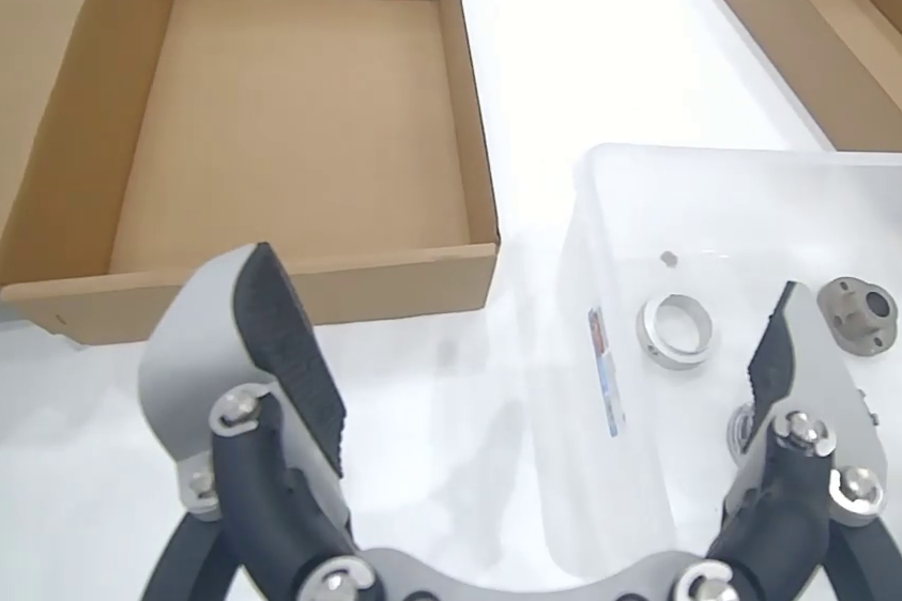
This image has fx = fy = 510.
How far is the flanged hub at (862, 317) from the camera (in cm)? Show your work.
True size ≈ 5.4 cm
Opposite edges: (842, 277), (880, 353)
Size in the image = √((880 - 842)² + (353 - 277)²) = 85 px
Depth = focal length × true size / size in the image = 510 × 5.4 / 85 = 32.4 cm
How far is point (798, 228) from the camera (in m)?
0.342
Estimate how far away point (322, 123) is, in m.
0.355
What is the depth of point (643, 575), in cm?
6.4
